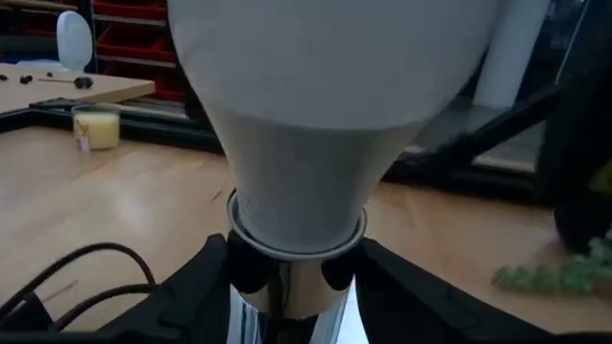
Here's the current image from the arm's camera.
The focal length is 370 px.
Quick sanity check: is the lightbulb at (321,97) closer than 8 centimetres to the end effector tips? yes
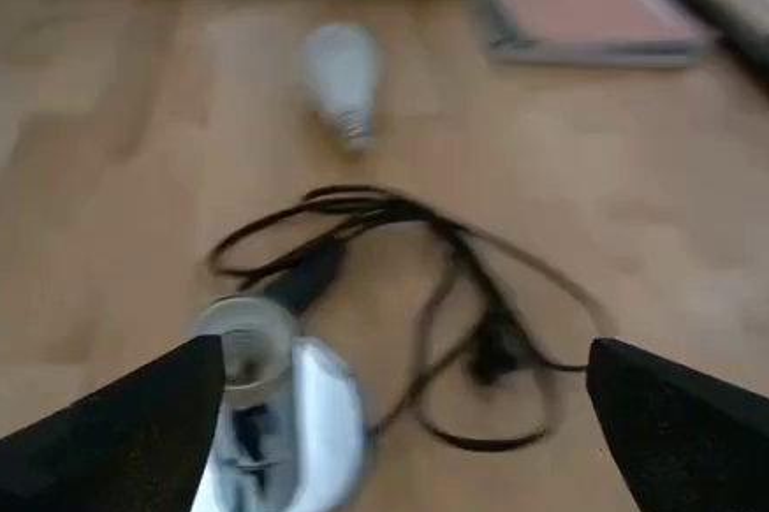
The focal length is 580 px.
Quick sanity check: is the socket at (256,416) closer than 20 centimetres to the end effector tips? yes
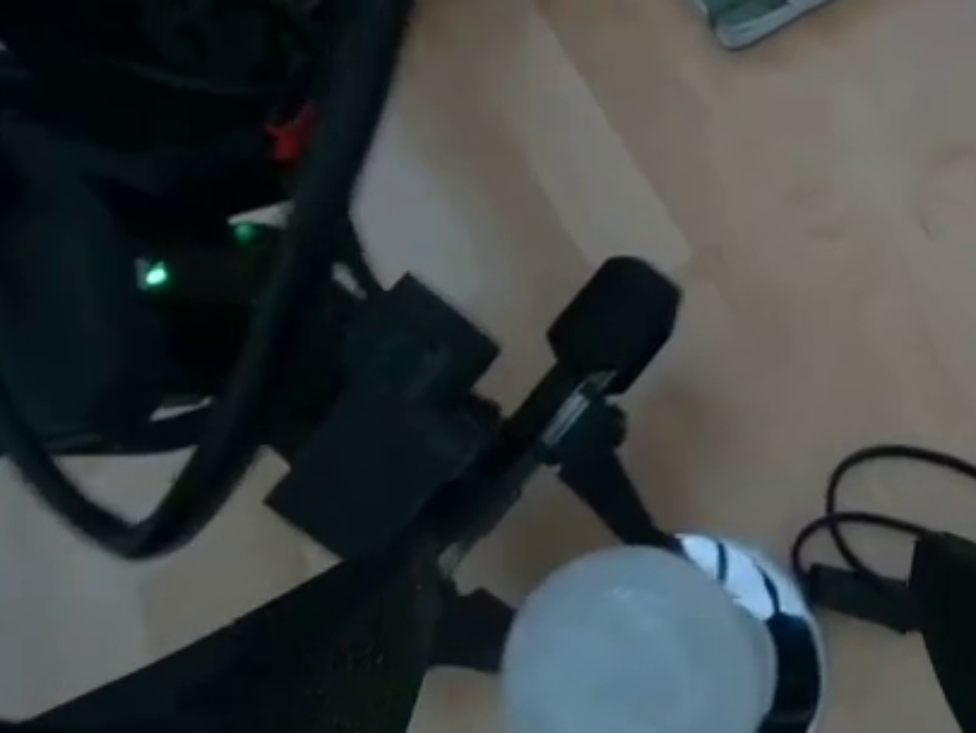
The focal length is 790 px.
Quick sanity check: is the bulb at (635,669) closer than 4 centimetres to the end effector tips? no
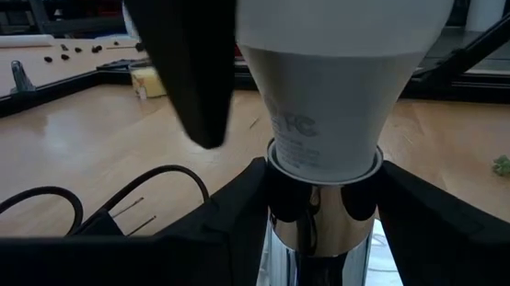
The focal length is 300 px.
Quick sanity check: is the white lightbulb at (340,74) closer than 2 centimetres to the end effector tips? no
